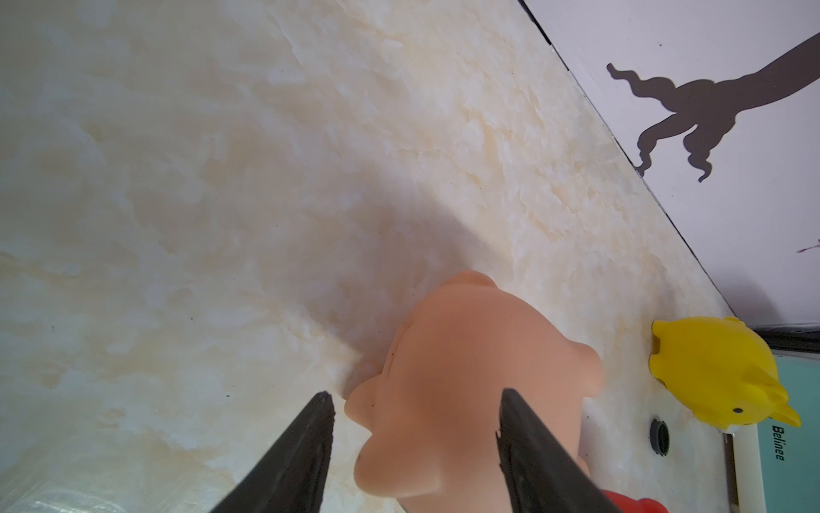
Lining my fingers up with the yellow piggy bank at (x=713, y=364) takes a sideways move of 33.8 centimeters right.
The distance between the lens and the yellow piggy bank at (x=713, y=364) is 32.2 centimeters.
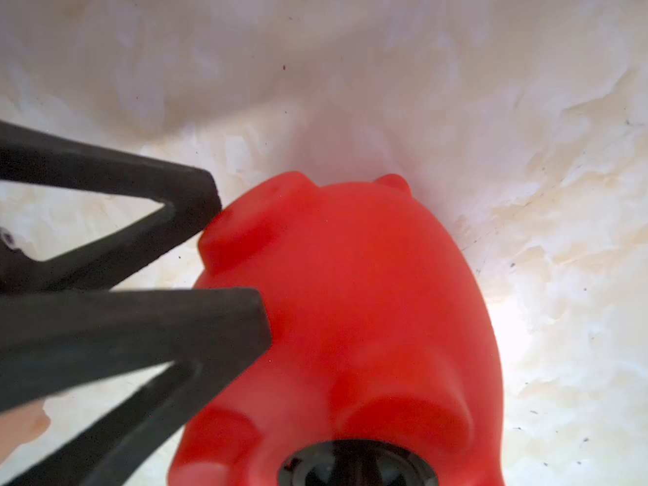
Lining my fingers up with the red piggy bank at (x=382, y=366) takes a sideways move of 0.5 centimeters right.
The distance between the lens and the red piggy bank at (x=382, y=366) is 6.9 centimeters.
